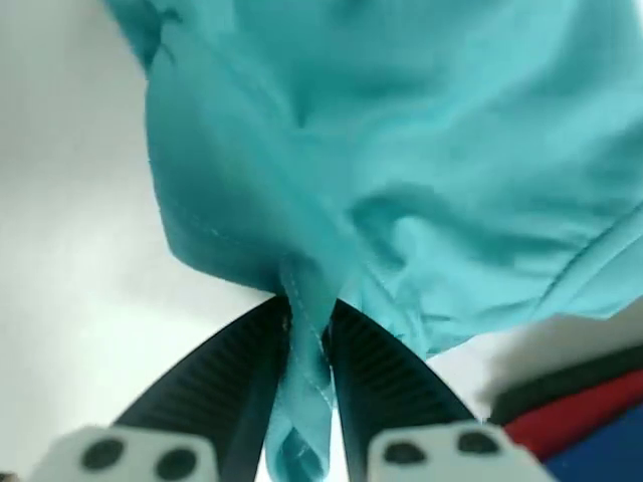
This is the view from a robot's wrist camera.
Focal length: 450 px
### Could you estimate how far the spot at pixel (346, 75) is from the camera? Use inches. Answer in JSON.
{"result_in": 5.2}

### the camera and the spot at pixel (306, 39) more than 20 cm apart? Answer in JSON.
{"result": false}

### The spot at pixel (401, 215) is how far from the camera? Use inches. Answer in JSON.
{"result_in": 5.8}

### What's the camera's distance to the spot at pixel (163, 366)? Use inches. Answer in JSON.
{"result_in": 7.2}

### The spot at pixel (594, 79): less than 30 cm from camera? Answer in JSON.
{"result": true}

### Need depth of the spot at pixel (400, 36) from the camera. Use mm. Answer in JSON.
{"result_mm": 127}

